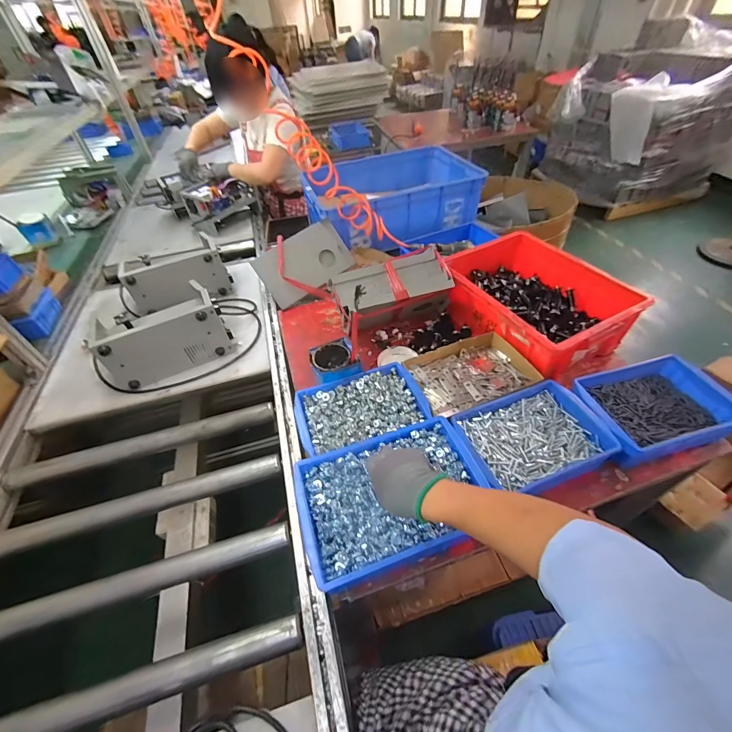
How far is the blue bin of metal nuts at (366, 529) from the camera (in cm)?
58.2
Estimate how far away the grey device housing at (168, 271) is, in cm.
107.1
